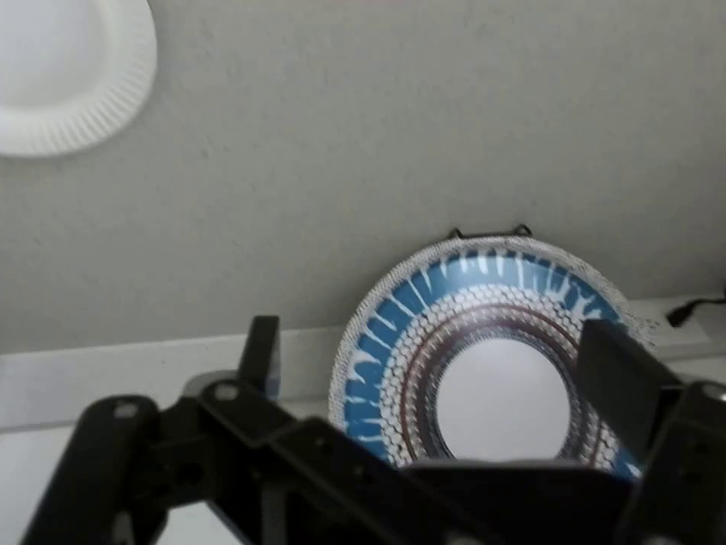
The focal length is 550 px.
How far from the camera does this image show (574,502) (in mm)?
90

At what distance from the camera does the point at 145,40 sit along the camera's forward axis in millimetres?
420

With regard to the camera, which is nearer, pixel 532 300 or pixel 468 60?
pixel 468 60

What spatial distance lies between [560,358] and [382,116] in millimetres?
385

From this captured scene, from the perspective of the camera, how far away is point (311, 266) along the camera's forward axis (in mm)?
695

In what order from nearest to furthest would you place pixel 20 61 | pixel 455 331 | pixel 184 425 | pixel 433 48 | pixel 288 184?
pixel 184 425 → pixel 20 61 → pixel 433 48 → pixel 288 184 → pixel 455 331

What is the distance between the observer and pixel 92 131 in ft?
1.53

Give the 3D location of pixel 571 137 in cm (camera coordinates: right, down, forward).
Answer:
(22.6, -14.7, 62.4)

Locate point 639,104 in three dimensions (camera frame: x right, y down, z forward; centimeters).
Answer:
(29.0, -17.8, 60.9)

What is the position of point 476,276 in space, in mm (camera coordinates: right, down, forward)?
(142, 5, 710)

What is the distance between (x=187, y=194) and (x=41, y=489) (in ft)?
1.23

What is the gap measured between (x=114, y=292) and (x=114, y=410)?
23.78 inches

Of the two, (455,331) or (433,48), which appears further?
(455,331)

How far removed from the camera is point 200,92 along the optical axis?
1.579ft

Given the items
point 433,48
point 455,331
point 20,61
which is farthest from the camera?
point 455,331

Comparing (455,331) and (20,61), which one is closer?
(20,61)

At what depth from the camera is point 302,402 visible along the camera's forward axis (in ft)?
2.41

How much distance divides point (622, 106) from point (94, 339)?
0.69m

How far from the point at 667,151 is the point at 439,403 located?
1.303ft

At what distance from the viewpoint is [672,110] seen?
625mm

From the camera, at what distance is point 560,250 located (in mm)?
736

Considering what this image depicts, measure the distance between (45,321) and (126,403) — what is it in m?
0.66

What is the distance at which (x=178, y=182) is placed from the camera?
1.805ft
